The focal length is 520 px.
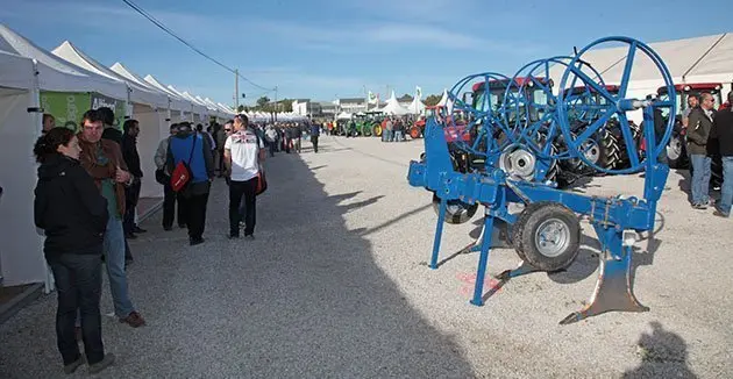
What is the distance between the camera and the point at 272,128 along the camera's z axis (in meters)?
25.8

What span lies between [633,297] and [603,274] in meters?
0.37

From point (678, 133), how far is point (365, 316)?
1104 cm

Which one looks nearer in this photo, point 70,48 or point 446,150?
point 446,150

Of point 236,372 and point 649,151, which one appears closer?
point 236,372

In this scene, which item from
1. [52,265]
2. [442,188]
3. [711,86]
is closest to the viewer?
[52,265]

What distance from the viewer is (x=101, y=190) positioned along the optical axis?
3.81 m

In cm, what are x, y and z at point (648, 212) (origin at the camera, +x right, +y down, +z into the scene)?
(226, 18, 418)

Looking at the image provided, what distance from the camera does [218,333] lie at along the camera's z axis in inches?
158

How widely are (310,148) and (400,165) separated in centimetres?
1369

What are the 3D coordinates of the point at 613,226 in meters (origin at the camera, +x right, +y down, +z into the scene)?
(2.00, 0.30, 4.23)

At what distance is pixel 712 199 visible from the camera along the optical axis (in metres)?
9.35

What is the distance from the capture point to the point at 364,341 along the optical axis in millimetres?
3824

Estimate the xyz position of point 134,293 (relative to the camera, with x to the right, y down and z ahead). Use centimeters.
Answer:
(-218, 98, 491)

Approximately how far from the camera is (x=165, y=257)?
20.2 feet

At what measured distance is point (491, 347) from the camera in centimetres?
373

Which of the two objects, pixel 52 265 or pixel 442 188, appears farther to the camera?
pixel 442 188

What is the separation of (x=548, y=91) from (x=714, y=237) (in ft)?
10.0

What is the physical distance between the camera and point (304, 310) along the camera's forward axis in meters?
4.44

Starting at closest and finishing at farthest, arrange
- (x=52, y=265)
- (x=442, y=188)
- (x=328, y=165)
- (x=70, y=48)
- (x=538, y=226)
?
(x=52, y=265) < (x=538, y=226) < (x=442, y=188) < (x=70, y=48) < (x=328, y=165)

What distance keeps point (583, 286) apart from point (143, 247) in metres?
5.21

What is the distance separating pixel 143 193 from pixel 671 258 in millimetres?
9397

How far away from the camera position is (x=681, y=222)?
7.66 meters
